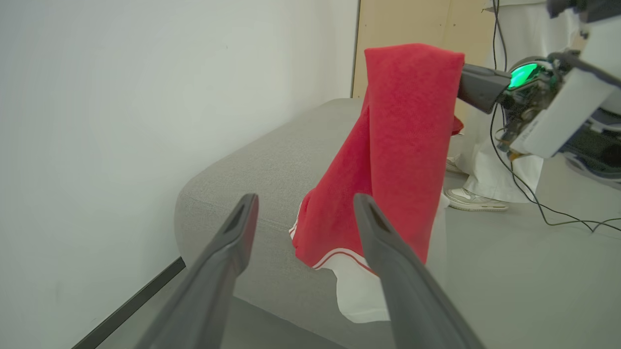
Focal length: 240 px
straight-line distance the wooden panel at (405, 20) to the hanging garment at (390, 153) (m) = 1.528
the spot at (531, 232) farther than the spot at (551, 277) by (m) = 0.168
the wooden panel at (405, 20) camera distance (m) = 1.354
nearest pick (the hanging garment at (390, 153), the spot at (134, 138)) = hanging garment at (390, 153)
the spot at (51, 228) depth value (m) = 0.400
